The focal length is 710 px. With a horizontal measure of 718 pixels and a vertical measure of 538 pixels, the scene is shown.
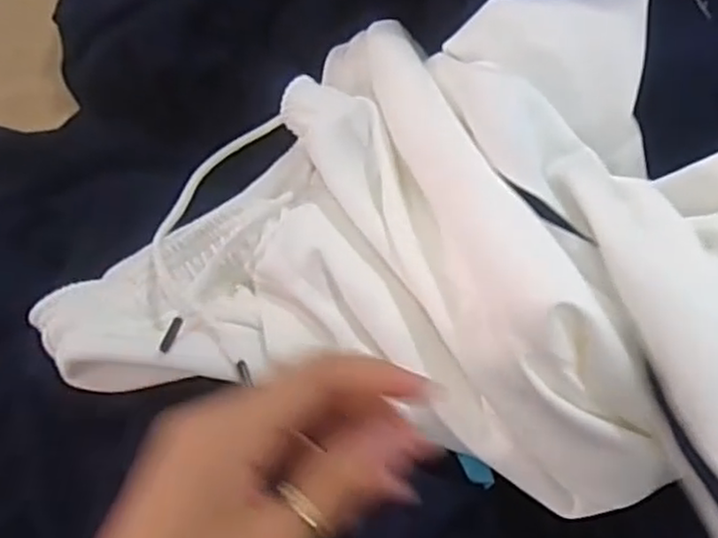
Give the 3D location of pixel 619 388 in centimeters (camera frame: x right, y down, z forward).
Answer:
(10.5, 4.8, 27.5)

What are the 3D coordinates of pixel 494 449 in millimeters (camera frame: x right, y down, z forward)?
(63, 83, 322)

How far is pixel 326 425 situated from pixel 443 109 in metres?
0.17

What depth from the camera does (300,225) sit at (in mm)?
373

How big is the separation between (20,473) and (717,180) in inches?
15.27

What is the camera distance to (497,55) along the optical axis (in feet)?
1.16

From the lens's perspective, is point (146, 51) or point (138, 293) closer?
point (138, 293)

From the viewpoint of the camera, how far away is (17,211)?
1.717 feet

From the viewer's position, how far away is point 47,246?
48.7 centimetres

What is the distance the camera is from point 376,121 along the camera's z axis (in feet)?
1.25

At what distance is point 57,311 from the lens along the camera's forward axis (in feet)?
1.34

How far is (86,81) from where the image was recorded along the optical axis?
624mm

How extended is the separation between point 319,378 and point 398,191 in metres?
0.14

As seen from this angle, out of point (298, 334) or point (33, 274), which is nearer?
point (298, 334)

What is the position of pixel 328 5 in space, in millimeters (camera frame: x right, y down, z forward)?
(-21, -187, 500)

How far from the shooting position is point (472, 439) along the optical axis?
326mm

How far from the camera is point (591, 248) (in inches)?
11.35

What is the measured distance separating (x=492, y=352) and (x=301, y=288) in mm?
108

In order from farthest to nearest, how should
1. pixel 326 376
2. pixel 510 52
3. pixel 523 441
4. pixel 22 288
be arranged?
pixel 22 288, pixel 510 52, pixel 523 441, pixel 326 376

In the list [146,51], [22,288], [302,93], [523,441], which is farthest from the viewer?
[146,51]

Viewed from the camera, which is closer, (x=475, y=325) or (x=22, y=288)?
(x=475, y=325)

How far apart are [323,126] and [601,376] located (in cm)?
19.7

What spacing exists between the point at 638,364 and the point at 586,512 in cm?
8.3
